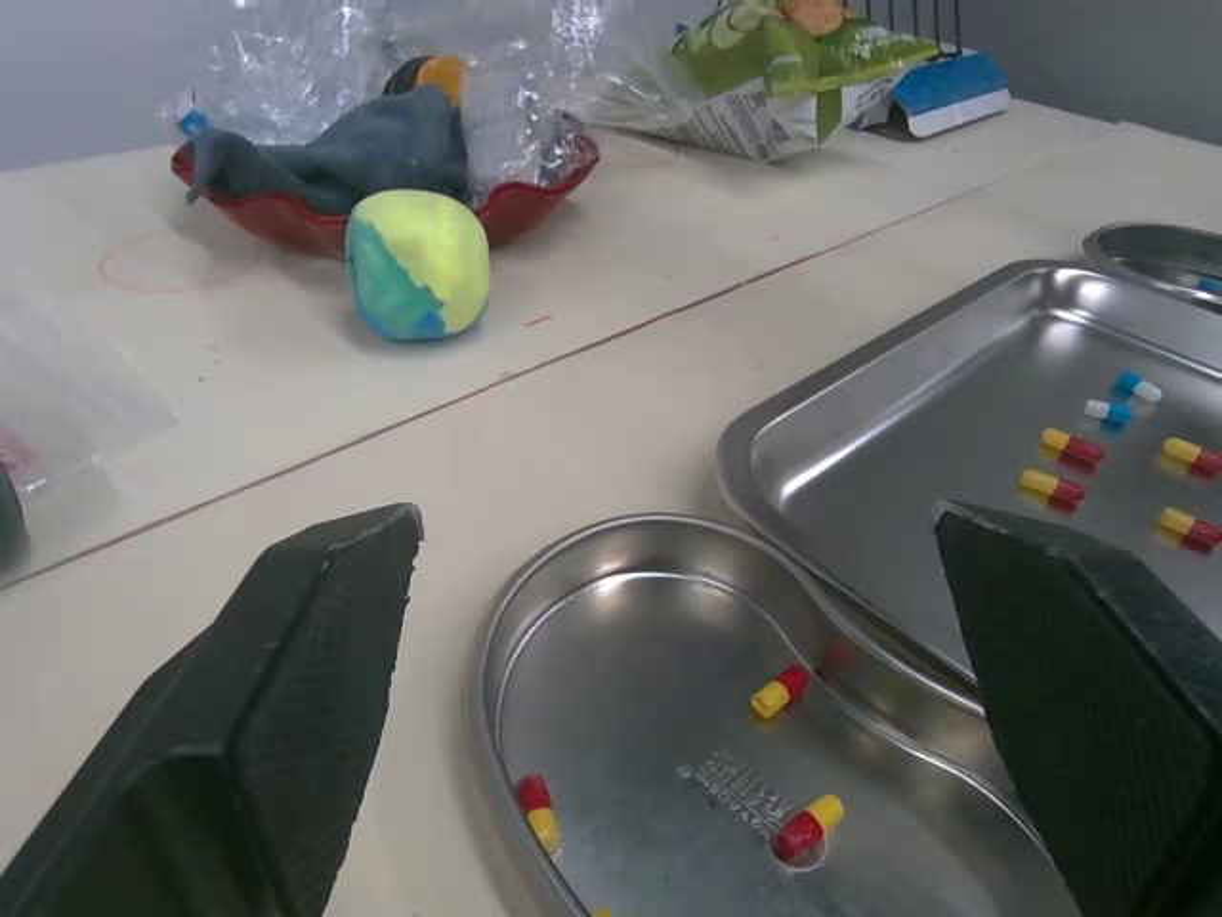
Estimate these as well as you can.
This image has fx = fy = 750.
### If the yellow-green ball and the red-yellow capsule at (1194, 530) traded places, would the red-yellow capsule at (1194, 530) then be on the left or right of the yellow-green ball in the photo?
left

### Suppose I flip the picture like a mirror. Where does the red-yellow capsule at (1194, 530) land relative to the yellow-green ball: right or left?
left

